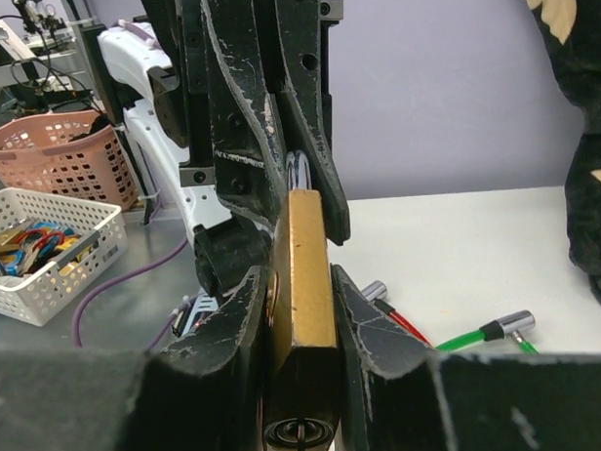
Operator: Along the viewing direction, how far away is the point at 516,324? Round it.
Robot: About 46 cm
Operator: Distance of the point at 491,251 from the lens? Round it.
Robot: About 60 cm
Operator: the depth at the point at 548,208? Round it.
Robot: About 67 cm
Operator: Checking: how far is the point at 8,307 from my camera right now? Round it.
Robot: About 60 cm
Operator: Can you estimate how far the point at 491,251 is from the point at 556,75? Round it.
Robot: About 26 cm
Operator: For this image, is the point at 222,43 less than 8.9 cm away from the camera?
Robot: No
